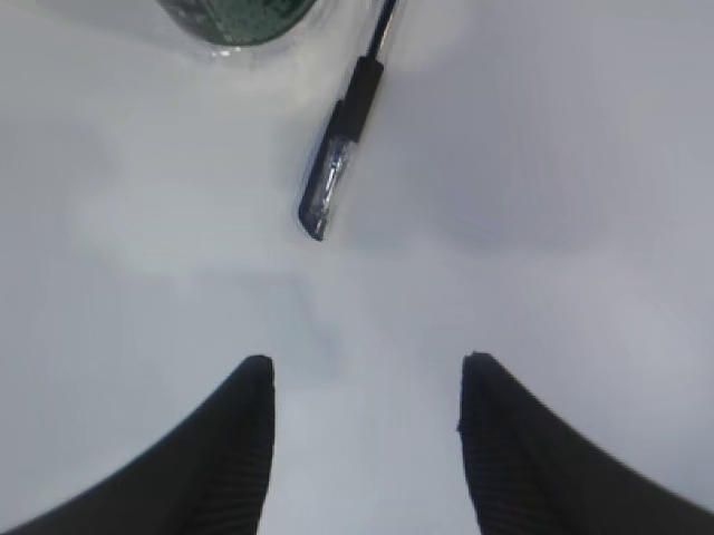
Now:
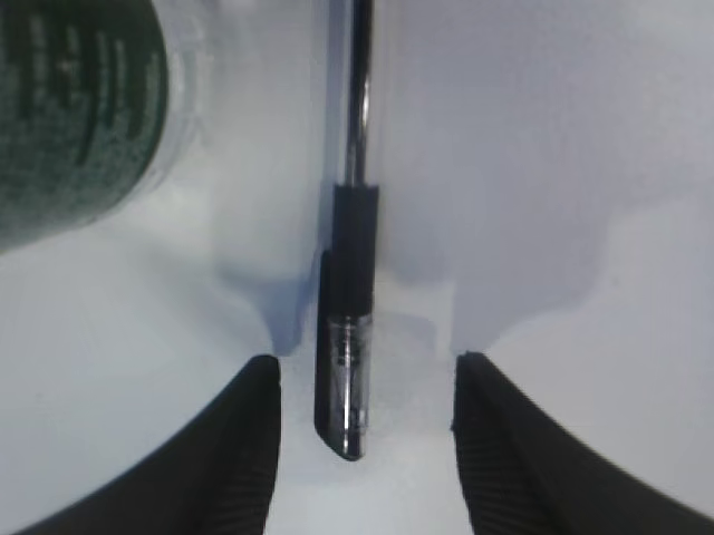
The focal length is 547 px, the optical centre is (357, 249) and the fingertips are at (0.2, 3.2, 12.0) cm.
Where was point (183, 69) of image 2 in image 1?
out of view
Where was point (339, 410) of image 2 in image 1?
[320, 201]
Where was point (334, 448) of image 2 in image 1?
[307, 228]
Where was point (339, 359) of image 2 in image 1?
[332, 164]
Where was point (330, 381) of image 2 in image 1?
[319, 180]
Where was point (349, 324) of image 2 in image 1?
[346, 144]
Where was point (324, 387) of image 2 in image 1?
[312, 185]
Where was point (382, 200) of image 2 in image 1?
[384, 75]
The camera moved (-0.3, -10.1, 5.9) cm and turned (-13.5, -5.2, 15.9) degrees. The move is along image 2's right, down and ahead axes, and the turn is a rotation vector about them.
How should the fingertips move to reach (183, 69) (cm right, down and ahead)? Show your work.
In image 1: out of view, so can't triangulate
Depth ~ 12.1 cm
Right of the camera = (x - centre x) * depth / focal length = (183 - 357) * 12.1 / 547 = -3.8 cm
Down from the camera = (y - centre y) * depth / focal length = (69 - 249) * 12.1 / 547 = -4.0 cm
From the fingertips = (right, down, depth) - fingertips = (-3.8, -4.0, 12.1) - (0.2, 3.2, 12.0) = (-4.0, -7.2, 0.1) cm
Between the fingers? no
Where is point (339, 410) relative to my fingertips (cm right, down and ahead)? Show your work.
In image 1: (320, 201)
Lens distortion: small
Without the rotation = (320, 201) rotated by (13.5, 5.2, -15.9) degrees = (338, 74)
Disparity in y = 74 - 410 = -336 px
Pixels from centre = 74 - 249 = -175 px
Depth = (focal length * move down - pixels from centre * move ahead) / disparity = (547 * (-10.1) - (-175) * 5.9) / (-336) = (-5524.7 - (-1032.5)) / (-336) = -4492.2 / (-336) = 13.4 cm
Right of the camera = (x - centre x) * depth / focal length = (339 - 357) * 13.4 / 547 = -0.4 cm
Down from the camera = (y - centre y) * depth / focal length = (410 - 249) * 13.4 / 547 = 3.9 cm
From the fingertips = (right, down, depth) - fingertips = (-0.4, 3.9, 13.4) - (0.2, 3.2, 12.0) = (-0.6, 0.7, 1.4) cm
Between the fingers? maybe
